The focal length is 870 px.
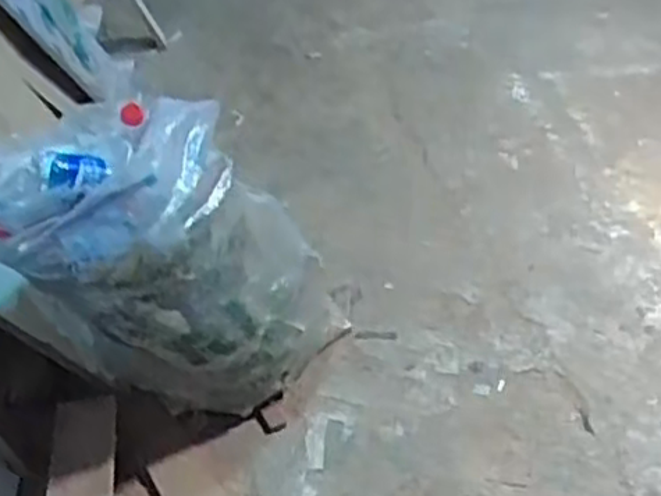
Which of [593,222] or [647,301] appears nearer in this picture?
[647,301]

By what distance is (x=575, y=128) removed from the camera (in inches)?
91.82

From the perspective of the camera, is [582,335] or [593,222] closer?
[582,335]

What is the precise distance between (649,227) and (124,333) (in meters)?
1.22

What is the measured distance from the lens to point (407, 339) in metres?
1.70

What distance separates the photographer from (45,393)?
1493 mm

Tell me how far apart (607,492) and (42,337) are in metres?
0.96

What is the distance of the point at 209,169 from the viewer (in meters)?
1.26

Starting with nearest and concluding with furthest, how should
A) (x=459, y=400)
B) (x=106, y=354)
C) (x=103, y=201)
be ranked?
1. (x=103, y=201)
2. (x=106, y=354)
3. (x=459, y=400)

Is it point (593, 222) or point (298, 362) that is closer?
point (298, 362)

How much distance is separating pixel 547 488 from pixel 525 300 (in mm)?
415

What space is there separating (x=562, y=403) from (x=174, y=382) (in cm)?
67.4

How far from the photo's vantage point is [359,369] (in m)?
1.64

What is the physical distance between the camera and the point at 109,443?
1.52 meters

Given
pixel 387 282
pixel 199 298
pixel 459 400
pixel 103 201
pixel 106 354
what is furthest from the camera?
pixel 387 282

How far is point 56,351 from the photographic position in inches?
58.46

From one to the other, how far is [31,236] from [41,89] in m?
1.26

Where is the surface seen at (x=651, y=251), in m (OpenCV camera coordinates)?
(0.693, 0.008, 1.854)

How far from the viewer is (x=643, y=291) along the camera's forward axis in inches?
68.61

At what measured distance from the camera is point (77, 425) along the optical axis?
58.99 inches

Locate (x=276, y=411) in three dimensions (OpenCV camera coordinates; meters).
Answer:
(-0.097, 0.292, 1.547)

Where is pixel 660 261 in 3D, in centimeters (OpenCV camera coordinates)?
(69.8, 2.8, 182.0)

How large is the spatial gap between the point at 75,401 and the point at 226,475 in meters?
0.30
